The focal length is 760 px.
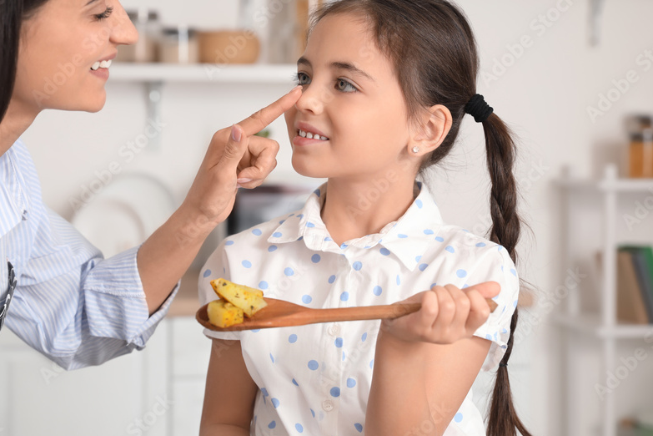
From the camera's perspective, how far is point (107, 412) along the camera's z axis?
1.94 metres

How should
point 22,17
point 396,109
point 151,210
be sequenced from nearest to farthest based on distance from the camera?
point 22,17 < point 396,109 < point 151,210

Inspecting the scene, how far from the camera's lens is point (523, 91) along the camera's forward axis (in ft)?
8.06

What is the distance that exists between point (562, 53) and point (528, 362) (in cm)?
101

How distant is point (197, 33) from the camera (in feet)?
7.03

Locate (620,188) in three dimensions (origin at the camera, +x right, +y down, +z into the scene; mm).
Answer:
(845, -86, 2215)

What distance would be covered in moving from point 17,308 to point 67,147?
51.2 inches

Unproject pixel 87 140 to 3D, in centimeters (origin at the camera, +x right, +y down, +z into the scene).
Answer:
(-72, -23, 227)

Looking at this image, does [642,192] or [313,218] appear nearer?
[313,218]

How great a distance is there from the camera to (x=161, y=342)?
6.37 ft

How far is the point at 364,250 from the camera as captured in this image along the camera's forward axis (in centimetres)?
96

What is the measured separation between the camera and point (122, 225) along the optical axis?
2.21 m

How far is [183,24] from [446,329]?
1.79m

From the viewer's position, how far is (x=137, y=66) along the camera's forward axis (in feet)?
6.84

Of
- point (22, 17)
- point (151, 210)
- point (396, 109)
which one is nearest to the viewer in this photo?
point (22, 17)

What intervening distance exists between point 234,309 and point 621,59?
2.10m

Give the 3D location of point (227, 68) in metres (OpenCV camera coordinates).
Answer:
(-0.28, -0.41, 2.09)

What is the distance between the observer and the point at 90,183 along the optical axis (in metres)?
2.28

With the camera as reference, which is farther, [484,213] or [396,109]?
[484,213]

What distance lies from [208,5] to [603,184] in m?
1.28

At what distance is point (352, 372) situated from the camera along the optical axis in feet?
2.99

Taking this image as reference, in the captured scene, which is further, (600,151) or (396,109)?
(600,151)

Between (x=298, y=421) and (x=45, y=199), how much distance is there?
1626 mm
